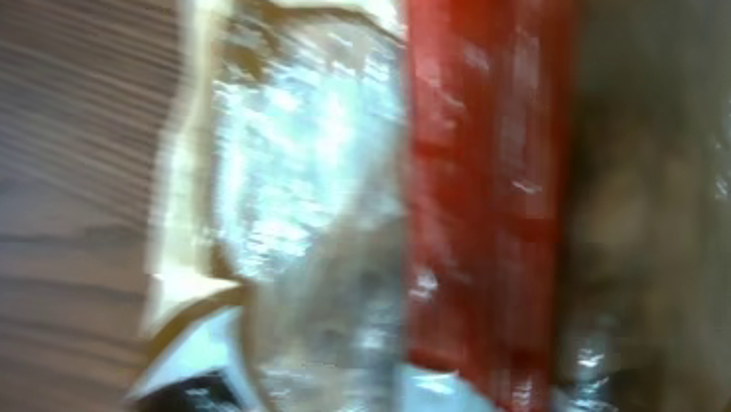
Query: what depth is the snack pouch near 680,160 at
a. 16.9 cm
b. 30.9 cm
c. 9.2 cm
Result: c
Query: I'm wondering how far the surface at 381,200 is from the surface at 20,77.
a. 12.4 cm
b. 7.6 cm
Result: a
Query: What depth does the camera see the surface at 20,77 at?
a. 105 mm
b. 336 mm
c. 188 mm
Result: c
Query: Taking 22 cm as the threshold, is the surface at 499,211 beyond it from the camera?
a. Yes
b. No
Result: b
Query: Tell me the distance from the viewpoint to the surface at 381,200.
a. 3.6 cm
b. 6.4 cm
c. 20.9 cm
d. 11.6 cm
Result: d
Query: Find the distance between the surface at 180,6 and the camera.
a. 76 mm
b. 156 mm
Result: b
